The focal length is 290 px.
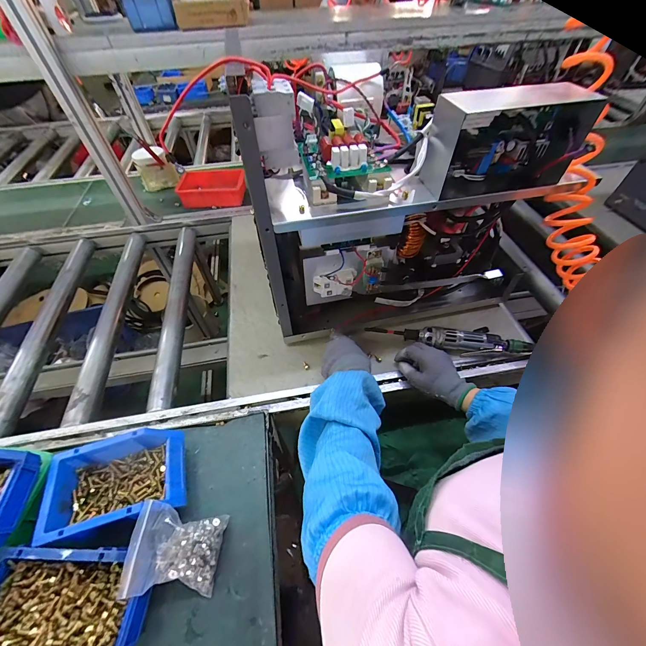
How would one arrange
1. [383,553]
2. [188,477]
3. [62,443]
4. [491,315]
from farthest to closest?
[491,315] > [62,443] > [188,477] > [383,553]

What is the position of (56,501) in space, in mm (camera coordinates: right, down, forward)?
(-348, 232, 384)

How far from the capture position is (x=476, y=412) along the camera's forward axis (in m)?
0.462

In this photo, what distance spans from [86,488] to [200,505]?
0.519 feet

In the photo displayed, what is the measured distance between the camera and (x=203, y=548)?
36.6 centimetres

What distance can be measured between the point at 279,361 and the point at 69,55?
0.755 metres

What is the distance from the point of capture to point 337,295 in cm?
57.1

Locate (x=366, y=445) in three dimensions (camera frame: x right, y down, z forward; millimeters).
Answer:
(54, 151, 364)

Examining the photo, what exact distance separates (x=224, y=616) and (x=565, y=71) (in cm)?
89.0

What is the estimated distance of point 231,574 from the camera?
374mm

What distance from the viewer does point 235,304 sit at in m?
0.683

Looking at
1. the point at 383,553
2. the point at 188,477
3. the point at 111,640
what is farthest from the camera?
the point at 188,477

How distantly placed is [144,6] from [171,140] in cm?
97.5

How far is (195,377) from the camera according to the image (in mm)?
1220

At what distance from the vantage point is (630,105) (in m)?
1.292

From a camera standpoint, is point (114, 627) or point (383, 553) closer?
point (383, 553)

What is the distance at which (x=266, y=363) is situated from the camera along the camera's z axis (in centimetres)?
58.8

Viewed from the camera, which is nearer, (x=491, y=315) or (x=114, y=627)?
(x=114, y=627)

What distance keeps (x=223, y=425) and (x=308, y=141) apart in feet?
1.571

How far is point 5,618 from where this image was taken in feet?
1.039

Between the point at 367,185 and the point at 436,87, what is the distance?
54.76 inches

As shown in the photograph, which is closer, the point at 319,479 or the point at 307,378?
the point at 319,479

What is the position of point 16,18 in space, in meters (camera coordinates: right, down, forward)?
(-0.550, -0.546, 0.530)
